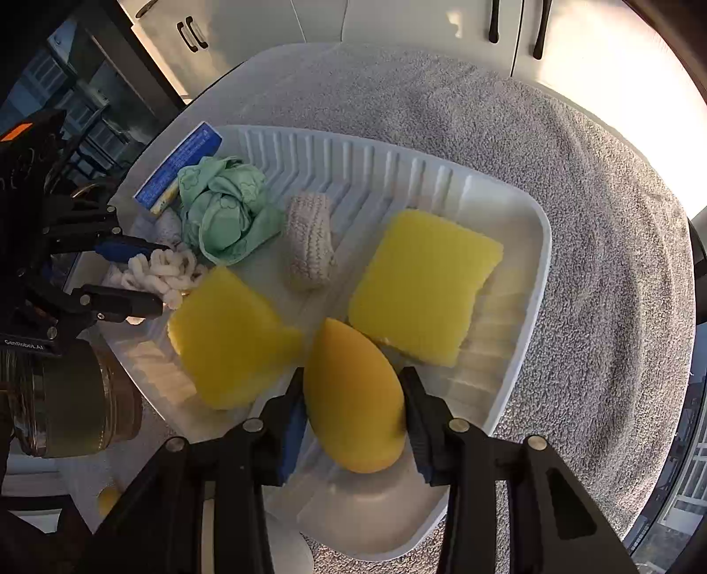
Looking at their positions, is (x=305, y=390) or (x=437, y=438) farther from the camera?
(x=305, y=390)

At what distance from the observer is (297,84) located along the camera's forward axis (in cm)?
22.2

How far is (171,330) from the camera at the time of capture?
13.0 centimetres

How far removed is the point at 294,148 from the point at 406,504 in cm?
21.9

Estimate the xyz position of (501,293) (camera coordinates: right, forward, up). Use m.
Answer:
(0.069, 0.113, 0.006)

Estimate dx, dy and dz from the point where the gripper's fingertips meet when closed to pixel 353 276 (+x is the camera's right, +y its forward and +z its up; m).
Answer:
(-0.002, 0.018, 0.053)

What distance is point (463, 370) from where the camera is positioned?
0.116 meters

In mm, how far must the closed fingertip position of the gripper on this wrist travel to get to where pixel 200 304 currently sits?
93

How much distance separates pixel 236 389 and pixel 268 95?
30.1 cm

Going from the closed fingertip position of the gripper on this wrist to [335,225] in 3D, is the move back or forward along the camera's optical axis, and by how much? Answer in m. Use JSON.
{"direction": "forward", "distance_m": 0.029}

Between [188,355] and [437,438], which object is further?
[188,355]

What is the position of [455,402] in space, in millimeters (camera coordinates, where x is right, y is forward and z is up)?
(46, 112, -43)

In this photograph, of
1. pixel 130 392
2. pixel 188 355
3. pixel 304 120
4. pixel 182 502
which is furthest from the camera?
pixel 304 120

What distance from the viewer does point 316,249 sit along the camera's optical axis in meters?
0.132

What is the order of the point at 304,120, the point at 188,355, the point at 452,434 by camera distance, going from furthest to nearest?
the point at 304,120, the point at 188,355, the point at 452,434

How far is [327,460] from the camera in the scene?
4.85 inches

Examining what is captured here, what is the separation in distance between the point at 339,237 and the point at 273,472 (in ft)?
0.418

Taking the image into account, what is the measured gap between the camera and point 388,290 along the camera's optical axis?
116 millimetres

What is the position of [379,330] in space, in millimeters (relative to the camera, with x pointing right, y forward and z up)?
(11, 113, -10)

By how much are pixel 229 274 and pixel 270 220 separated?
0.047m

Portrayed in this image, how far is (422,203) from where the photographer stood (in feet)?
0.487

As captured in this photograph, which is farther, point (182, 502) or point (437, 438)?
point (437, 438)

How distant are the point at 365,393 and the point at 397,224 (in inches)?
3.05

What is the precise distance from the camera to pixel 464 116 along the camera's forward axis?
0.563ft

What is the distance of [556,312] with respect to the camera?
0.124m

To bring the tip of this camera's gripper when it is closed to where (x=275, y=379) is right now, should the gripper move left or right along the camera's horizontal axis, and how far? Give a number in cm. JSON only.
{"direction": "left", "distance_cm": 3.9}
